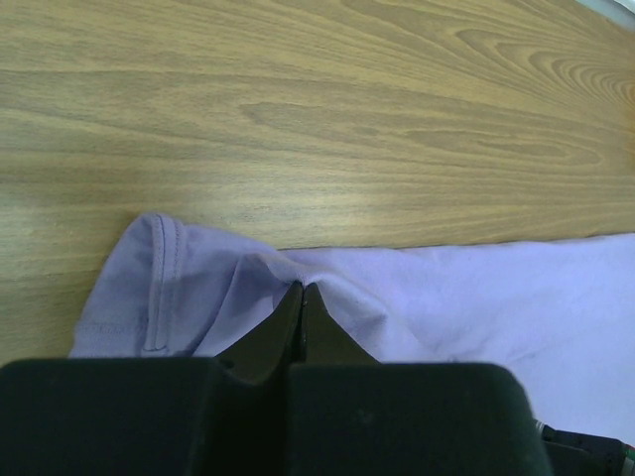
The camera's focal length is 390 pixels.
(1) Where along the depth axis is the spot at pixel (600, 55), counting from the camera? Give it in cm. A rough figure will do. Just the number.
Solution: 40
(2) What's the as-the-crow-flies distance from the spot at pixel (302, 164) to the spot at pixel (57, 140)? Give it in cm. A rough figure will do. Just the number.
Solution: 12
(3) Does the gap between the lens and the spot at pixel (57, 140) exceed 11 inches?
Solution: no
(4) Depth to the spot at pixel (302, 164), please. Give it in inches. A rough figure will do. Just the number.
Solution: 9
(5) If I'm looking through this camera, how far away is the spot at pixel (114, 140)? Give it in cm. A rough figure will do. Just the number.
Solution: 17
